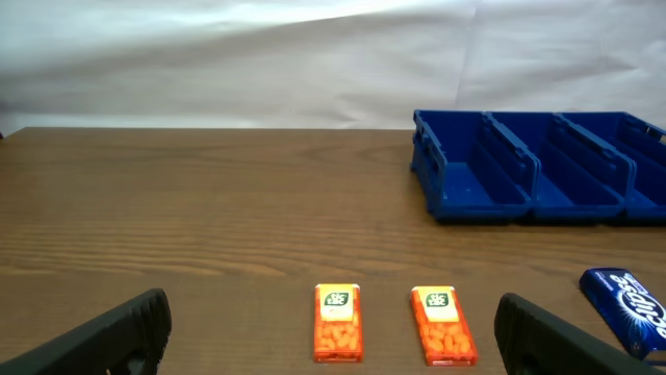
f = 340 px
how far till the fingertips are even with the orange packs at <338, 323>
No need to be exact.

about 12 cm

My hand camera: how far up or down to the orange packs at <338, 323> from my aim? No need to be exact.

down 14 cm

